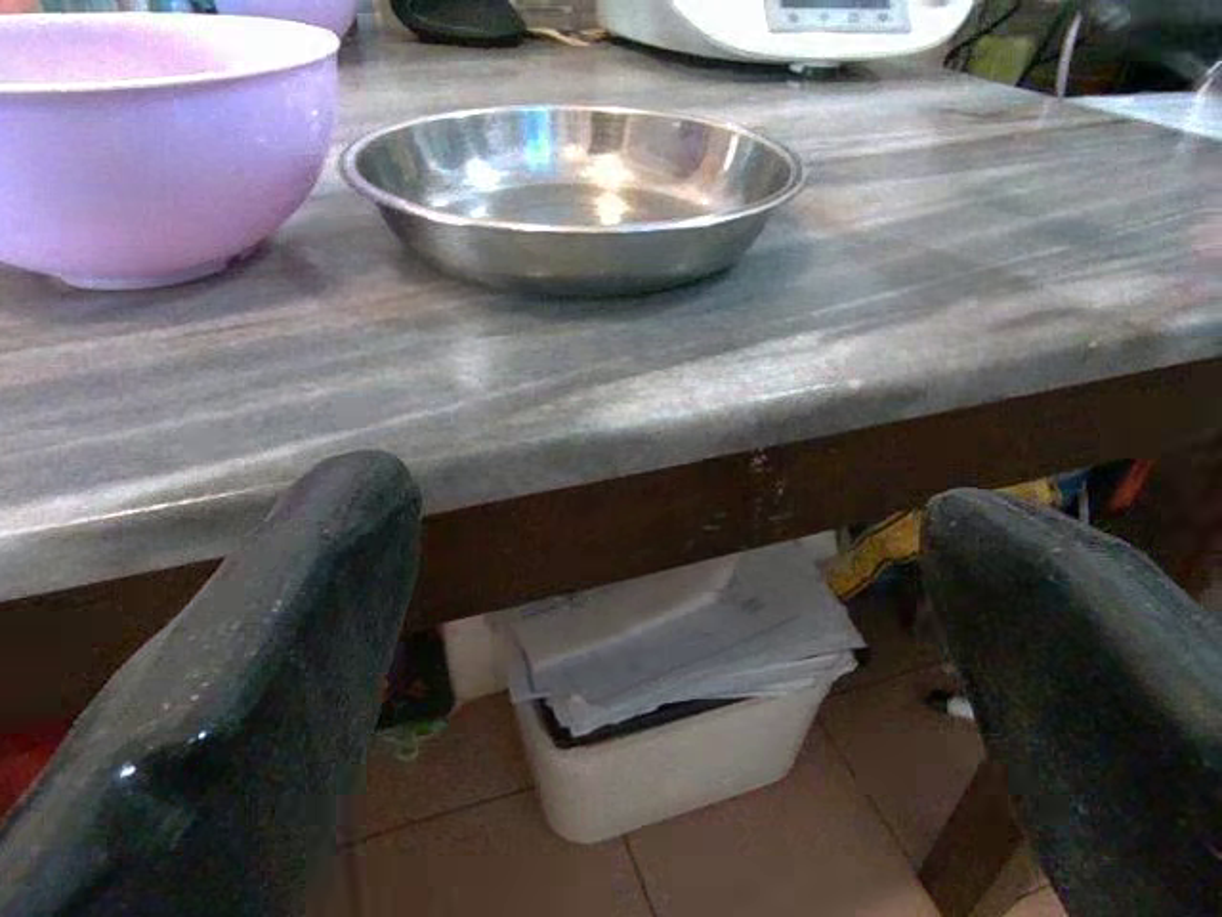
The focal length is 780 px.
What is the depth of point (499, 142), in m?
0.302
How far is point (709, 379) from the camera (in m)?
0.210
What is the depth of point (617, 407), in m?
0.197
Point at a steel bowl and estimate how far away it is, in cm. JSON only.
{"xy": [575, 190], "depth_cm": 30.4}
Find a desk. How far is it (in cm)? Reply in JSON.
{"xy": [631, 384], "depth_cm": 20.7}
